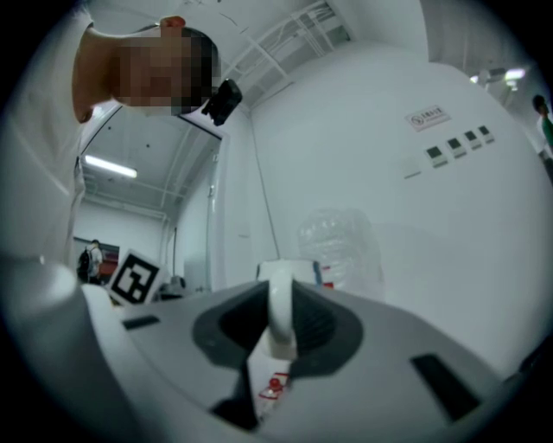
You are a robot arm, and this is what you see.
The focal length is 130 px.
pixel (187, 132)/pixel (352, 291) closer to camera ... pixel (352, 291)
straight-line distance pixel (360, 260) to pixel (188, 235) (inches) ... 96.5
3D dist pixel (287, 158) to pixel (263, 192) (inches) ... 11.5
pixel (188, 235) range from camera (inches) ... 77.8
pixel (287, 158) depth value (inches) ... 33.1
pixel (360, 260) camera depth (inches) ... 11.3
